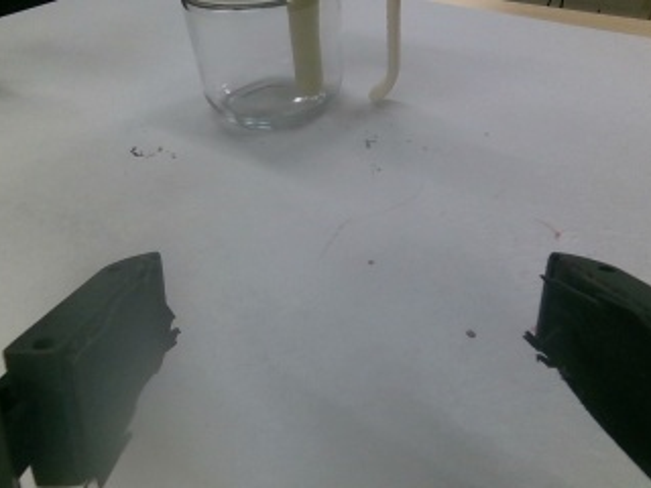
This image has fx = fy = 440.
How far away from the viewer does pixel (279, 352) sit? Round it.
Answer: Pixel (279, 352) sits about 15cm away.
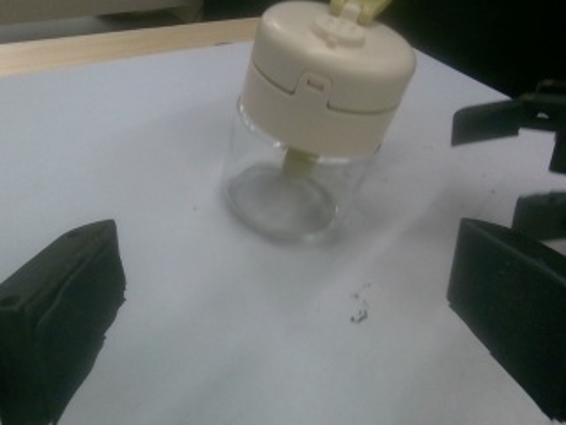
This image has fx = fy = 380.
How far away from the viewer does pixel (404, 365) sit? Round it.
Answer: Pixel (404, 365) sits about 20cm away.
